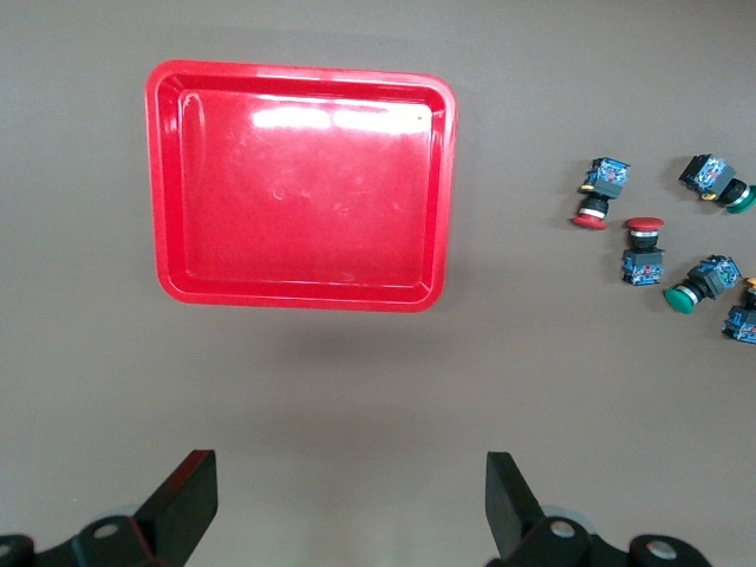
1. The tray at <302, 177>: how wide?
Something like 13.1 inches.
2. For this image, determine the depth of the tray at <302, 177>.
20.9 inches or so.
